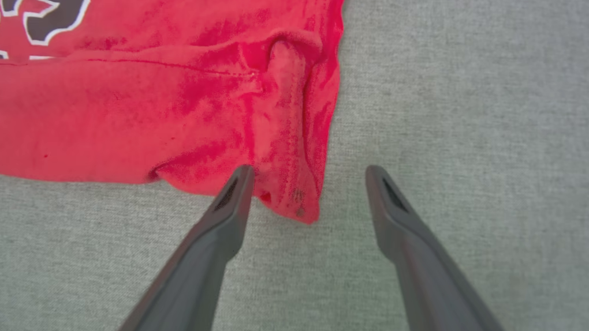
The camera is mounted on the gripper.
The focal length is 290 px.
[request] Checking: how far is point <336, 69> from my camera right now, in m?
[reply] 0.136 m
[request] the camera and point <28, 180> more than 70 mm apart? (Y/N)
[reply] Y
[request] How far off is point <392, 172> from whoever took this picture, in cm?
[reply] 13.4 cm
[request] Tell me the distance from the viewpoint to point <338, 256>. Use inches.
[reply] 5.2 in
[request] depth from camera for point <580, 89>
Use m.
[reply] 0.134 m
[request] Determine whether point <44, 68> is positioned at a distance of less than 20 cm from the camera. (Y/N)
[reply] Y
